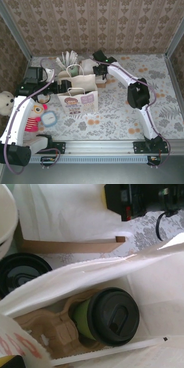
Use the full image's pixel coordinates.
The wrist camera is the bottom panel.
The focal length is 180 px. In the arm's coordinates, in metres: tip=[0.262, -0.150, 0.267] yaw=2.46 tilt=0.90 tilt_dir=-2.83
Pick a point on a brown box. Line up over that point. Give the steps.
Brown box: pixel (70, 244)
Spot straight below the gripper: (25, 351)
Error right in the image ≈ 0.049 m
Error up in the image ≈ 0.187 m
Image right, in the arm's axes = (cos(yaw), sin(yaw)) = (cos(2.46), sin(2.46)) = (-0.777, 0.630)
Image up, in the arm's axes = (-sin(yaw), cos(yaw)) = (-0.630, -0.777)
Move = error right * image right + error up * image up = 0.049 * (-0.777, 0.630) + 0.187 * (-0.630, -0.777) = (-0.156, -0.114) m
New position = tip + move = (0.262, -0.150) + (-0.156, -0.114) = (0.106, -0.264) m
Length of the move = sqrt((-0.156)^2 + (-0.114)^2) = 0.193 m
Lined up before moving (within 0.02 m)? 0.193 >= 0.02, so no
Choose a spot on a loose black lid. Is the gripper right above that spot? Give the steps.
Loose black lid: pixel (19, 272)
Spot straight below the gripper: (25, 351)
Error right in the image ≈ -0.026 m
Error up in the image ≈ 0.124 m
Image right, in the arm's axes = (cos(yaw), sin(yaw)) = (cos(2.46), sin(2.46)) = (-0.777, 0.630)
Image up, in the arm's axes = (-sin(yaw), cos(yaw)) = (-0.630, -0.777)
Move = error right * image right + error up * image up = -0.026 * (-0.777, 0.630) + 0.124 * (-0.630, -0.777) = (-0.058, -0.113) m
New position = tip + move = (0.262, -0.150) + (-0.058, -0.113) = (0.204, -0.263) m
Length of the move = sqrt((-0.058)^2 + (-0.113)^2) = 0.127 m
Lined up (within 0.02 m)? 0.127 >= 0.02, so no
